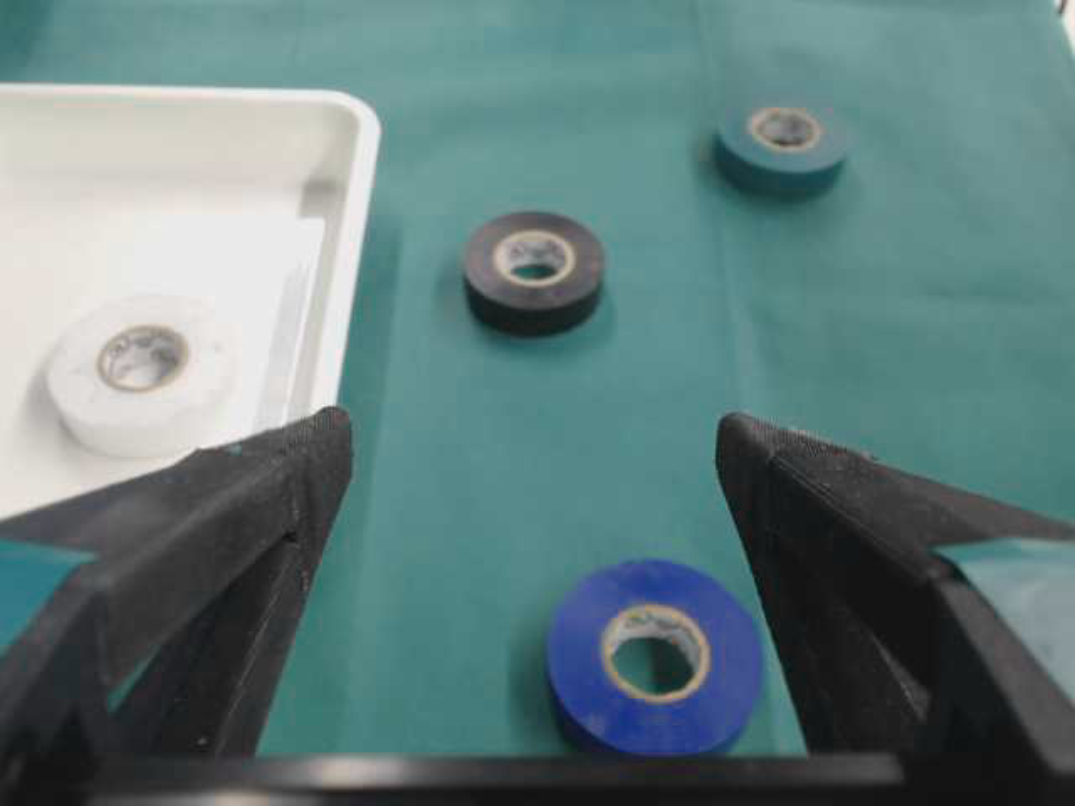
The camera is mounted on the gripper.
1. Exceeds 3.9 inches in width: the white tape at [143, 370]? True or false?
false
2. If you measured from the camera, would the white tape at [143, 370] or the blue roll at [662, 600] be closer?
the blue roll
